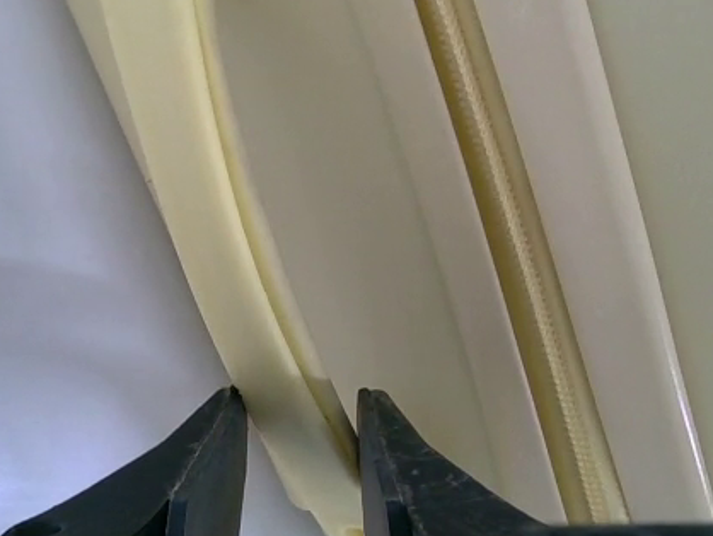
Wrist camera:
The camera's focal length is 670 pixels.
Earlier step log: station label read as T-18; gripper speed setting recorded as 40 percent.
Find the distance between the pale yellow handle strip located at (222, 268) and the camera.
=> I'd estimate 13.0 centimetres.
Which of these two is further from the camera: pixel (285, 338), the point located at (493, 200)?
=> It's the point located at (493, 200).
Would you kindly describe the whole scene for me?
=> Two dark gripper fingers reach in from the bottom of the view, on either side of a long, pale yellow strip. To the right are smooth off-white panels with a yellowish, ridged band running diagonally between them. The area on the left is a plain, pale bluish-white surface.
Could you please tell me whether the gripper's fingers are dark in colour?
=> Yes, they are dark.
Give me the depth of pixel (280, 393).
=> 14.1 centimetres, roughly.
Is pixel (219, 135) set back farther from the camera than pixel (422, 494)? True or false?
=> true
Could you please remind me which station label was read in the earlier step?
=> The station label was read as T-18.
